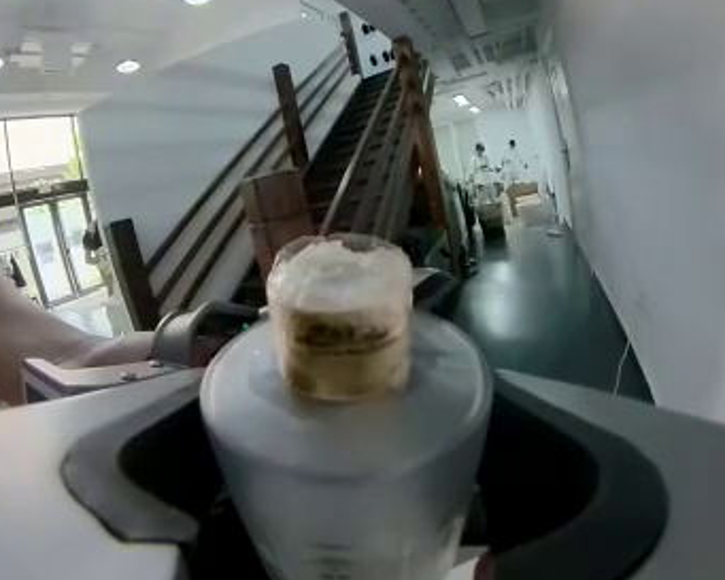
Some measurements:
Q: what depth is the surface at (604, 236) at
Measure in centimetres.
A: That's 191.6 centimetres.
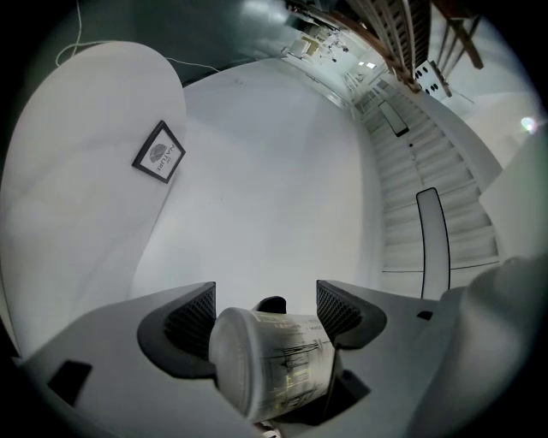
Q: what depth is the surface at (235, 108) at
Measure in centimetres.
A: That's 47.5 centimetres.
